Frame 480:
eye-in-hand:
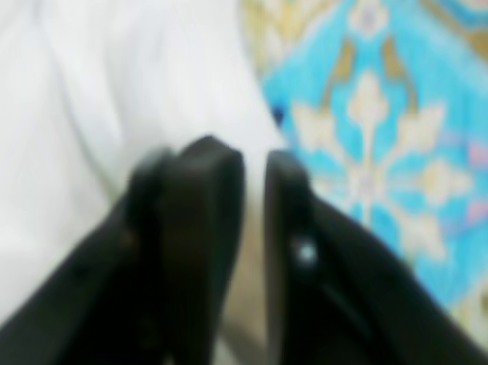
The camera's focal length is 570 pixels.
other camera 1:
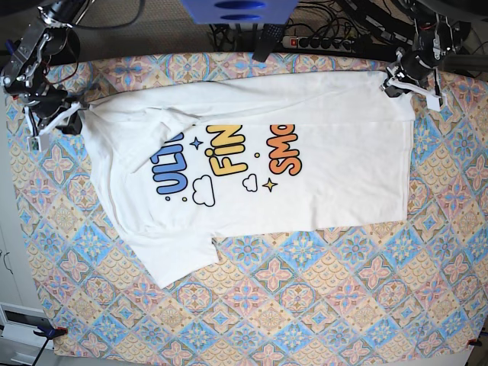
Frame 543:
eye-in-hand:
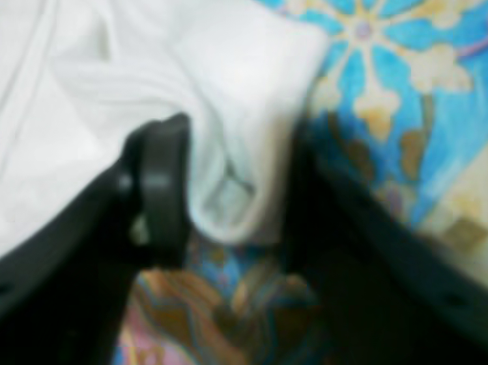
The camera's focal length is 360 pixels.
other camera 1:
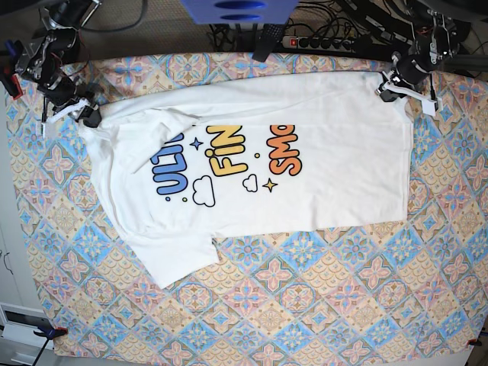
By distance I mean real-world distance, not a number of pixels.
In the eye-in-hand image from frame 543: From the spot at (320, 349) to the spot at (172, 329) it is 57 mm.
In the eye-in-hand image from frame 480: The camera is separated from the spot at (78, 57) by 175 mm.
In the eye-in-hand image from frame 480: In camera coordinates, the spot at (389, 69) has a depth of 175 mm.
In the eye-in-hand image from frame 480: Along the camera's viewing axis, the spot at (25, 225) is 174 mm out.
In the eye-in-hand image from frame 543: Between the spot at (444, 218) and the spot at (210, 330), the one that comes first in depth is the spot at (444, 218).
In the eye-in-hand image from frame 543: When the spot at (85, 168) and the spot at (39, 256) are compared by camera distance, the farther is the spot at (85, 168).
